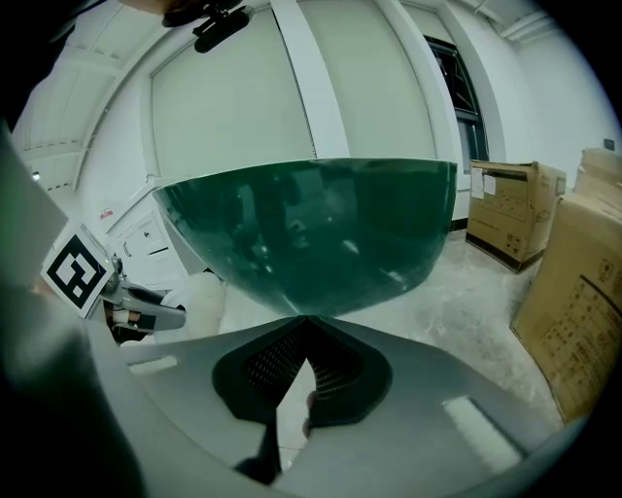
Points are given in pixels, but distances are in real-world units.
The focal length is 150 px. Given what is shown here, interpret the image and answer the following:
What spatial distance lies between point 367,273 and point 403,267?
0.140 metres

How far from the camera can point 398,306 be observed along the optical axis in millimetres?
509

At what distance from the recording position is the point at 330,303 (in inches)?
19.06

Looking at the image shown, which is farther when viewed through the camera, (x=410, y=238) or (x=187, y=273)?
(x=187, y=273)

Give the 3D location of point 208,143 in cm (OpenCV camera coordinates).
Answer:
(-82.8, -83.7, 91.6)

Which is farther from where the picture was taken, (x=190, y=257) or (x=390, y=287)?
(x=190, y=257)

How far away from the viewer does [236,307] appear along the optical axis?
72.2cm

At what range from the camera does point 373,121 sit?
82.1 centimetres

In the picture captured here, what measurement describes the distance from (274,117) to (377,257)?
1.162 m

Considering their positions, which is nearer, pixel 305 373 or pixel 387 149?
pixel 305 373

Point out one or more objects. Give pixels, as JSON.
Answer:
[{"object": "bathtub", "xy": [320, 229]}]

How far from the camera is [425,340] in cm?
35.0

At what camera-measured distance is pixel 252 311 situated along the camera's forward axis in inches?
26.51

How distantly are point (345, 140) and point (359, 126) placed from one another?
0.783 feet

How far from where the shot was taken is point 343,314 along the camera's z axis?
548mm

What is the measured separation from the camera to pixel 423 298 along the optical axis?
50.4cm

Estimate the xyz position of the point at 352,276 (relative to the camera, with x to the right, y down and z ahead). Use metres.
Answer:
(0.124, 0.090, 0.419)

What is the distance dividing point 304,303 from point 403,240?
0.365 m
